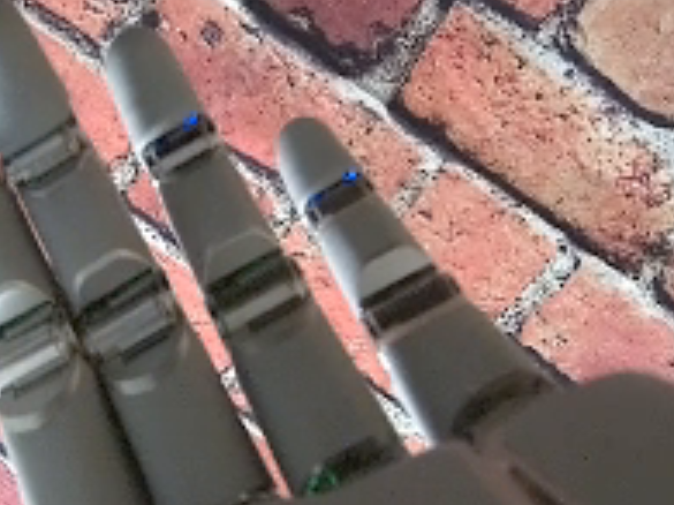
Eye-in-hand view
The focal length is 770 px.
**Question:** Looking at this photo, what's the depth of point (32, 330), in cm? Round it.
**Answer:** Point (32, 330) sits about 11 centimetres away.

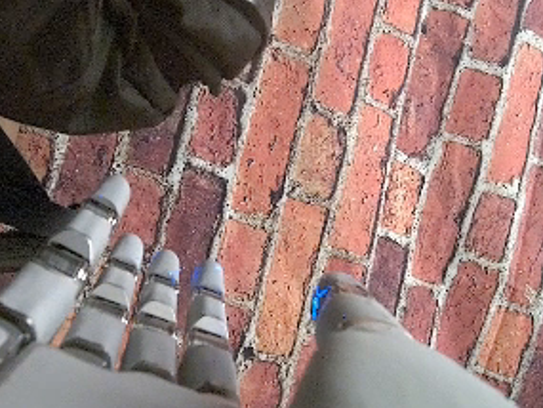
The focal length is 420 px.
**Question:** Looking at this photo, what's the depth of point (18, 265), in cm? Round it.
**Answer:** Point (18, 265) sits about 26 centimetres away.

